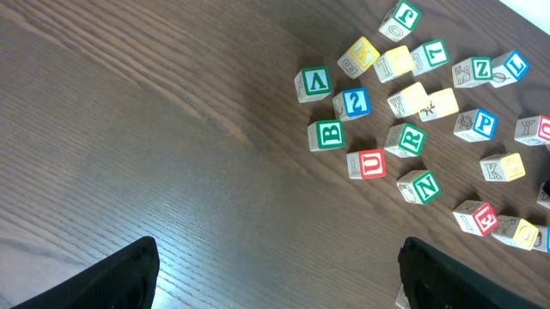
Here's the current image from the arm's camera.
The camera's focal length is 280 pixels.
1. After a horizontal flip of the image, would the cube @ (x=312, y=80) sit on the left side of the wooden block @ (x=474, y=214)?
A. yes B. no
B
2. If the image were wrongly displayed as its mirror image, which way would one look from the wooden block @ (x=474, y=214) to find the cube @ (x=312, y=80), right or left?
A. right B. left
A
